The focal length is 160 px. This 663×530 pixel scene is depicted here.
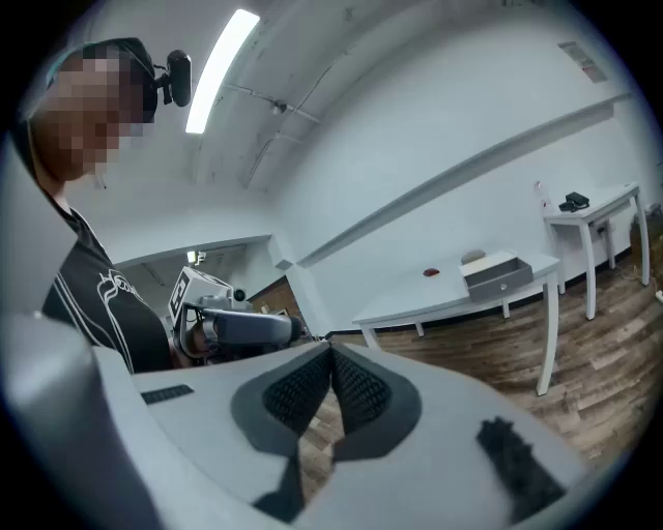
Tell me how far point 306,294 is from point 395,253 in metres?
1.529

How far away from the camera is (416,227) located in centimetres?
146.9

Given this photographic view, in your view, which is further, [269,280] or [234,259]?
[234,259]

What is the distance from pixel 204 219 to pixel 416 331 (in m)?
3.185

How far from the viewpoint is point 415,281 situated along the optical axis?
1.087 meters

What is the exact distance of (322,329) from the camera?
2.456 m

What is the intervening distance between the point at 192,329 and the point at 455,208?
1.796 meters

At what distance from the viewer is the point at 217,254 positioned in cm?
358.8

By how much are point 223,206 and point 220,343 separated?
2.687 m

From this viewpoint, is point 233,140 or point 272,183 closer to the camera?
point 233,140

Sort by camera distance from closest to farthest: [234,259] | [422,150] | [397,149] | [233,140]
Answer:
[422,150]
[397,149]
[233,140]
[234,259]

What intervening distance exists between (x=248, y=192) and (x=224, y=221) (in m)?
0.772

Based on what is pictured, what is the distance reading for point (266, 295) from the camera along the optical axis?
378.6cm

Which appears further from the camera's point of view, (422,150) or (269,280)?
(269,280)

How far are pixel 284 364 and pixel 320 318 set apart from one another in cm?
257.6

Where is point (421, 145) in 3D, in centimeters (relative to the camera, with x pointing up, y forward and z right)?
(112.2, 113.2, 82.8)

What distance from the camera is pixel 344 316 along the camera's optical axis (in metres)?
2.333

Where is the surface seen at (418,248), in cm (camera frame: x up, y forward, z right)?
(17.1, 150.9, 89.3)

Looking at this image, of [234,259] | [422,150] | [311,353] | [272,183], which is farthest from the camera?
[234,259]

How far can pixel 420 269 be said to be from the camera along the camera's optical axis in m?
1.470

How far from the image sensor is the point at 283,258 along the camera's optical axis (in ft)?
8.092

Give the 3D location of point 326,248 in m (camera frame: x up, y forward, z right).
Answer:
(0.238, 2.255, -0.082)

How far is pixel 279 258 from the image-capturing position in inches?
99.92
